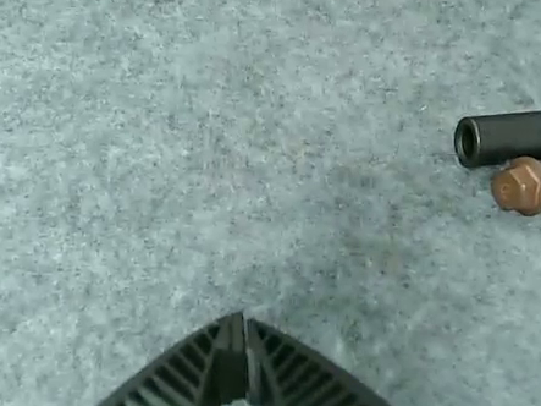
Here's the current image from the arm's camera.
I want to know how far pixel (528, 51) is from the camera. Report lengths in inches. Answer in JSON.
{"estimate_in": 9.1}
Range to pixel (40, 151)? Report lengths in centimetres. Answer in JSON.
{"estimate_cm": 19.7}
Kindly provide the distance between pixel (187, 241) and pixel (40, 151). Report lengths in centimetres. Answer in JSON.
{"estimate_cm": 6.3}
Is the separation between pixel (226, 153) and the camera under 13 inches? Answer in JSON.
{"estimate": true}
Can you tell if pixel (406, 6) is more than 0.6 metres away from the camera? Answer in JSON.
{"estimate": false}
